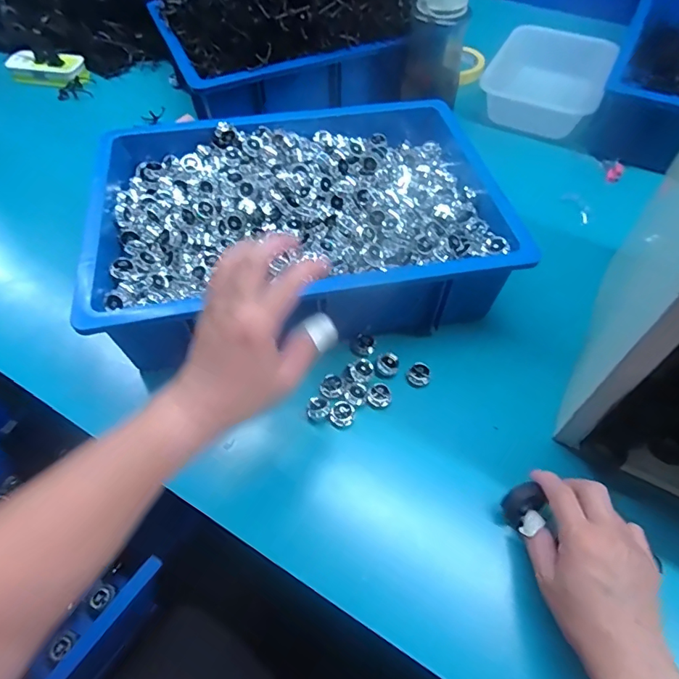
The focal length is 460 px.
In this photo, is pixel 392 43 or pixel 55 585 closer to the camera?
pixel 55 585

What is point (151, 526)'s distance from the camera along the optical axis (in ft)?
2.08

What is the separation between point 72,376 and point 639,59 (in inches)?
47.05

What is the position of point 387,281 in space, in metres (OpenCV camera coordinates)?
(0.046, -0.057, 0.448)

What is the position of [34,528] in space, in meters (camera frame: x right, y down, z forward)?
(-0.195, 0.121, 0.295)

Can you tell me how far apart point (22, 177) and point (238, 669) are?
0.82 metres

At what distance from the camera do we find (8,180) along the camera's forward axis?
790 millimetres

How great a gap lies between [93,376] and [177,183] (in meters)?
0.26

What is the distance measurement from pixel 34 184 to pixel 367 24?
618 millimetres

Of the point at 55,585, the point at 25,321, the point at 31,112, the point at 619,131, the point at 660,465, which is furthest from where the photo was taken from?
the point at 31,112

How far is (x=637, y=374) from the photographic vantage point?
35.4 centimetres

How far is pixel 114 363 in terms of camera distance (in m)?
0.52

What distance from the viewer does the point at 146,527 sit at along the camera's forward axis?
635mm

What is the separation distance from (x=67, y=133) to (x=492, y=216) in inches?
30.76

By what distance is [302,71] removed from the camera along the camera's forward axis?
2.393 ft

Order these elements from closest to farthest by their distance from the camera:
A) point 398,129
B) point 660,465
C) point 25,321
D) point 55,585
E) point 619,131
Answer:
1. point 55,585
2. point 660,465
3. point 25,321
4. point 398,129
5. point 619,131

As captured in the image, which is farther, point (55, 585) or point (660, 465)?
point (660, 465)

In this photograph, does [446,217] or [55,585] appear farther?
[446,217]

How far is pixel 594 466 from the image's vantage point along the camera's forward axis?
1.451ft

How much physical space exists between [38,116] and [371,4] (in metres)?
0.63

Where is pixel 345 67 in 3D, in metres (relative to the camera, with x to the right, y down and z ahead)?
(0.010, -0.448, 0.761)

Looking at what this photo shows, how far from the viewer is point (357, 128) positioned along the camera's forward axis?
2.151 ft

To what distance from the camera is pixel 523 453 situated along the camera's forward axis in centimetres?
46.2
